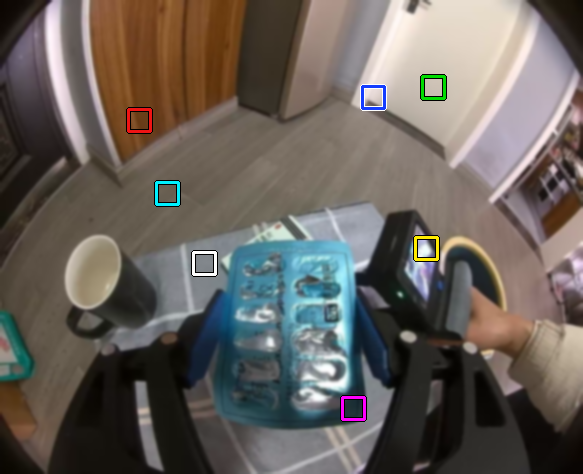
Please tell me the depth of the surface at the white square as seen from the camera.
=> 30.3 cm
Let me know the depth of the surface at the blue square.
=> 132.8 cm
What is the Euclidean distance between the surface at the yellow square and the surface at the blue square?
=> 163.5 cm
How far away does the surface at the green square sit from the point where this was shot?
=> 101.9 cm
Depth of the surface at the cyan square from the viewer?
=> 62.6 cm
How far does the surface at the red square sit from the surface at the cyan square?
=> 26.5 cm
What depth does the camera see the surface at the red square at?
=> 50.8 cm
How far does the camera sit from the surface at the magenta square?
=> 7.3 cm
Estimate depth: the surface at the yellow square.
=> 17.6 cm
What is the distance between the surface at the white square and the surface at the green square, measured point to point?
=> 168.1 cm
